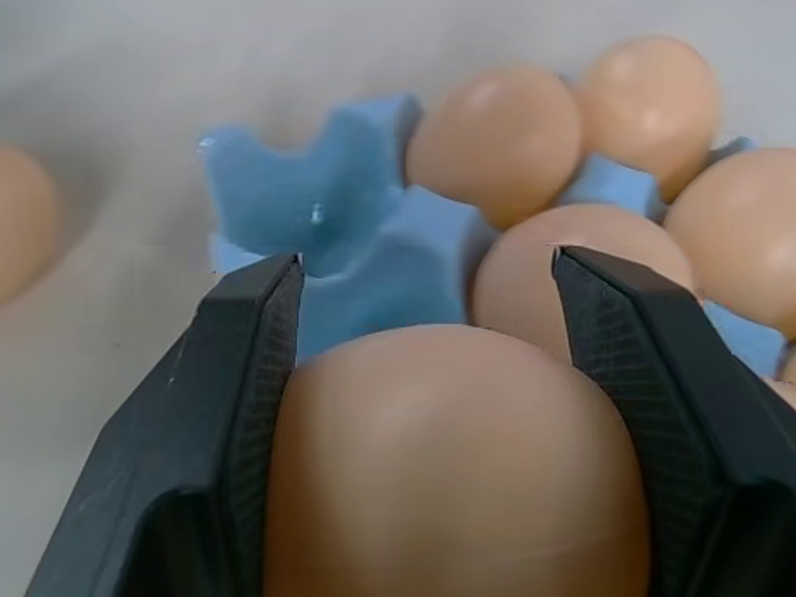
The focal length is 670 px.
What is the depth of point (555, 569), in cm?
6.2
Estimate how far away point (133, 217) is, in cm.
19.2
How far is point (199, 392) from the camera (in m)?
0.064
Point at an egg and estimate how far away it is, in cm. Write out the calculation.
Pixel: (494, 150)
Opposite edges: (437, 105), (572, 175)
Apparent size = √((572 - 437)² + (175 - 105)²) = 152 px
Real size ≈ 3.9 cm
Depth = focal length · real size / apparent size = 670 · 3.9 / 152 = 17.2 cm
